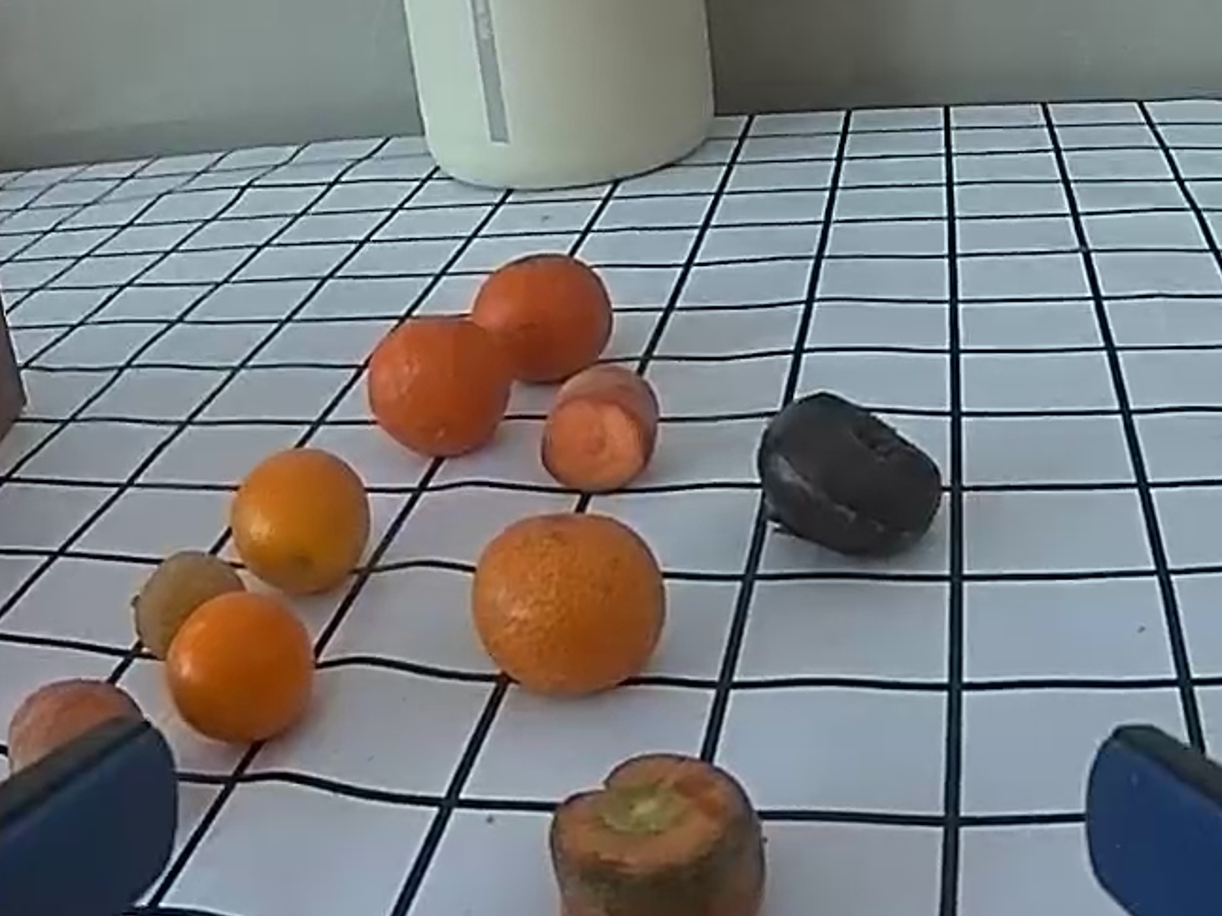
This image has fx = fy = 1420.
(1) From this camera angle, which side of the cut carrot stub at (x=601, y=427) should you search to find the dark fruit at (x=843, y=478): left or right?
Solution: Right
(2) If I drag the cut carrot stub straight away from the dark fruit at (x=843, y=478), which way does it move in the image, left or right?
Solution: Left
